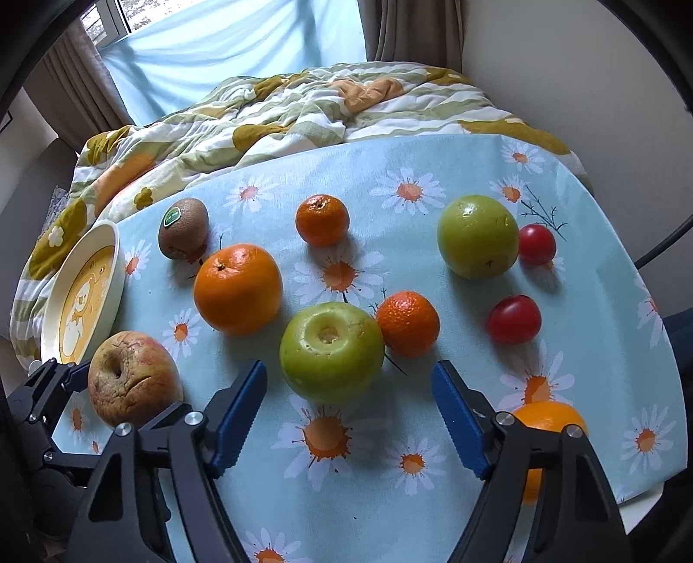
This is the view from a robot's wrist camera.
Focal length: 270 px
On the image's horizontal axis, does the mandarin located at column 407, row 323 fall left or right of the wrinkled apple located at column 130, row 377?
right
For the green apple located at column 331, row 351, the stationary target, which direction must the wrinkled apple located at column 130, row 377 be moved horizontally in the image?
right
Is the green apple located at column 331, row 351 under 9 cm across? Reply YES or NO.
YES.
